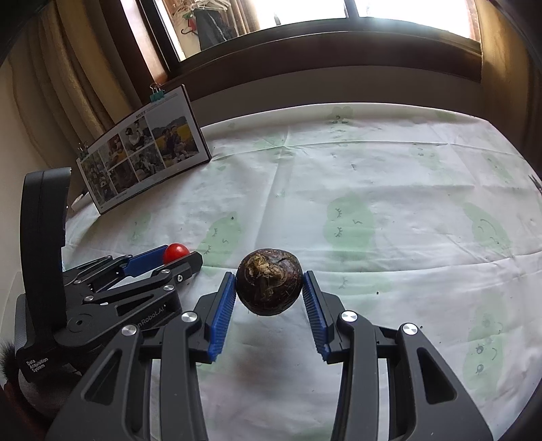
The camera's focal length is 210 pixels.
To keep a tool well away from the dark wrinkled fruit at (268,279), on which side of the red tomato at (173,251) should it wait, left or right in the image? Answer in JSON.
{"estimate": "left"}

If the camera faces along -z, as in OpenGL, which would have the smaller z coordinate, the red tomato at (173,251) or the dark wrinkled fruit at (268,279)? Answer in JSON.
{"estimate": "the red tomato"}

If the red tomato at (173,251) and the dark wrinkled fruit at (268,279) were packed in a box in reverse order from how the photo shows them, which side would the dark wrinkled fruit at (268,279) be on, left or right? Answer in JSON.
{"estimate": "left"}

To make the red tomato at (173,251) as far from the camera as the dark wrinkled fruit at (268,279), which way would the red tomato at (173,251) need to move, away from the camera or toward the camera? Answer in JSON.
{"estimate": "toward the camera"}

